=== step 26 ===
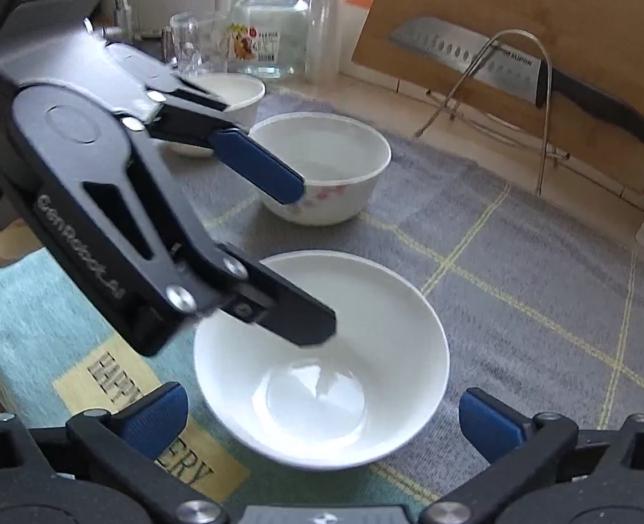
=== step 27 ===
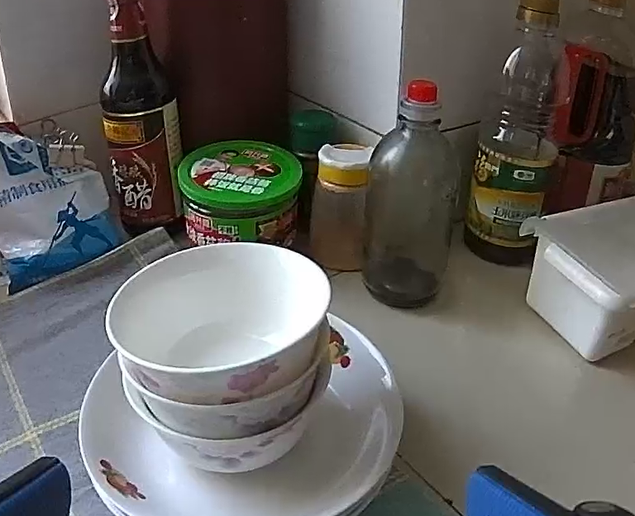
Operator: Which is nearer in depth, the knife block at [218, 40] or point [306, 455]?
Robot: Point [306, 455] is in front.
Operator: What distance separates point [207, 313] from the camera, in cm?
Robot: I'd estimate 33.2 centimetres.
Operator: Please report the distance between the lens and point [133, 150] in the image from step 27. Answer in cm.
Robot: Maybe 50.7 centimetres.
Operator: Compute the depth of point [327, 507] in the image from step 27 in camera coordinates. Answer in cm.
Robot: The camera is 28.6 centimetres from point [327, 507] in the image from step 27.
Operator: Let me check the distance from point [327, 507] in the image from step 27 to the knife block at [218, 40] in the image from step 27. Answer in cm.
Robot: Approximately 40.3 centimetres.
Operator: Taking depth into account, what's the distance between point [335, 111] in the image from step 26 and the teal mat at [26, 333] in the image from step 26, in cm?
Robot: About 38.9 centimetres apart.
